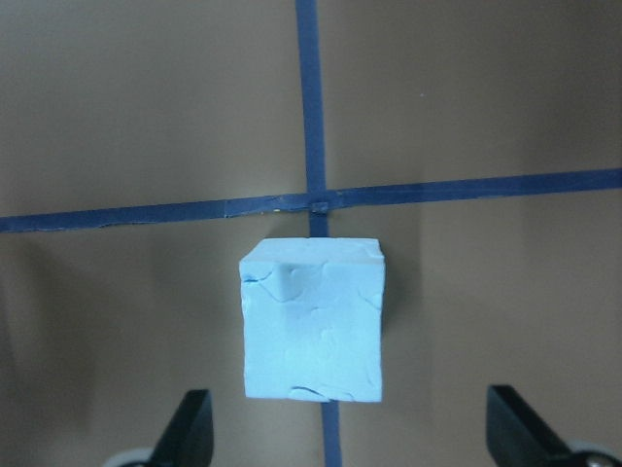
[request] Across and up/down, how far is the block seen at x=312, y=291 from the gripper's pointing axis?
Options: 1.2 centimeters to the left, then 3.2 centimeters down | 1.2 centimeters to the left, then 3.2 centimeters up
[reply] 1.2 centimeters to the left, then 3.2 centimeters up
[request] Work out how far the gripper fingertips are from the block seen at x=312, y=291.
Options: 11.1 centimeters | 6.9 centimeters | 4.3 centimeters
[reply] 4.3 centimeters
